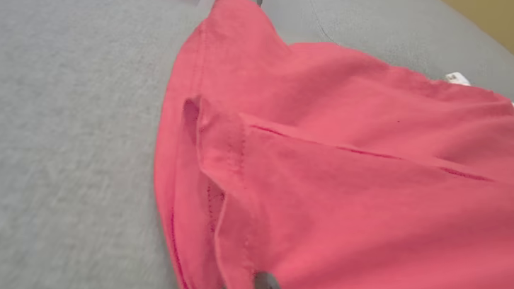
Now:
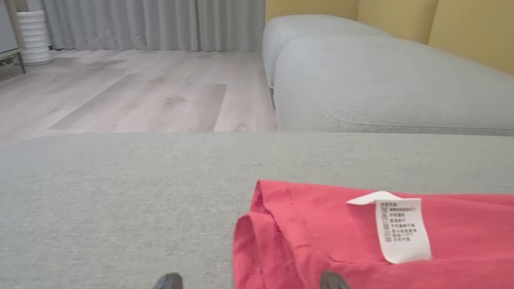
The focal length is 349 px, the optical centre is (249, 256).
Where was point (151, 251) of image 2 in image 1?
[60, 123]
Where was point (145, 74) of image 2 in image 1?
out of view
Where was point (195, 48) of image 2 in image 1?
out of view
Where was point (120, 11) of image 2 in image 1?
out of view
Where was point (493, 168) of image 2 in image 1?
hidden
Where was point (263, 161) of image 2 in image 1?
hidden
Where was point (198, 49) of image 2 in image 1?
out of view
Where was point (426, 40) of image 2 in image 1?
out of view
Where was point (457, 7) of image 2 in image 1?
out of view
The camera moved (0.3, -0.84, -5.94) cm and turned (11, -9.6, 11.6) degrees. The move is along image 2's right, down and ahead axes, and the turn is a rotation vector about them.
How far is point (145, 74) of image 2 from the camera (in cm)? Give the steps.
In image 1: out of view, so can't triangulate
Estimated depth ≈ 233.1 cm
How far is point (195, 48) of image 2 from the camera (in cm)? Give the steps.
In image 1: out of view, so can't triangulate
Estimated depth ≈ 316.0 cm
